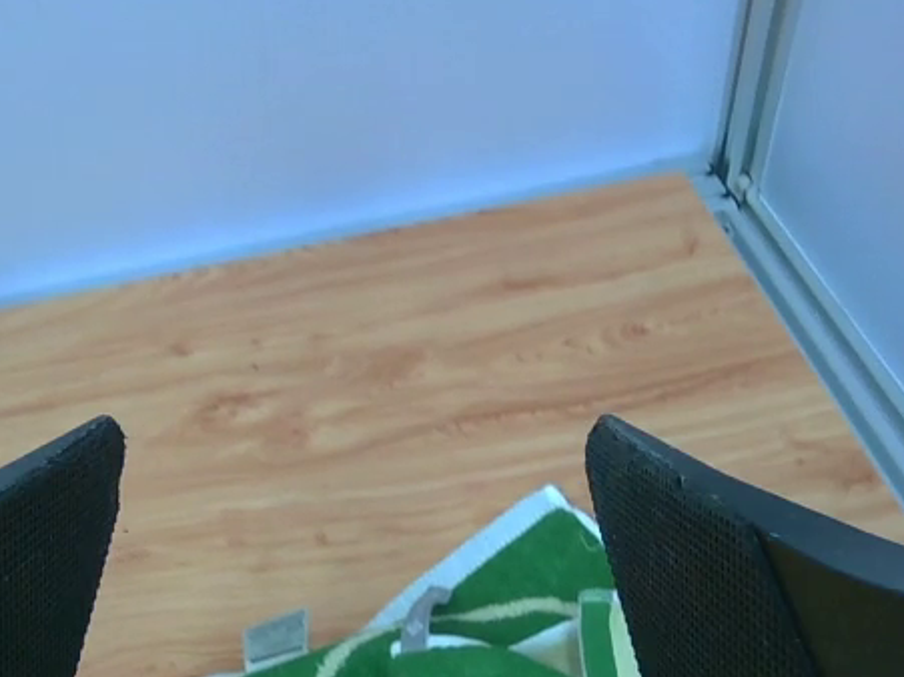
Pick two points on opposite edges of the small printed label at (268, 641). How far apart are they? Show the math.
Actual span: about 3.2 cm
Edges: (244, 650), (306, 629)
Span in the image = sqrt((306 - 244)^2 + (650 - 629)^2) = 65 px
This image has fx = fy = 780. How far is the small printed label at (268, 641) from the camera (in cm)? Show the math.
Distance from the camera = focal length * actual span / span in the image = 780 * 3.2 / 65 = 38.4 cm
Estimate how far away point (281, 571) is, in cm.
42.9
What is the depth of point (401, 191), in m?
0.621
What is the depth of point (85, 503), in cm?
13.0
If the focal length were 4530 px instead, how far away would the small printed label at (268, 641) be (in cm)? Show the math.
Distance from the camera = focal length * actual span / span in the image = 4530 * 3.2 / 65 = 223.0 cm
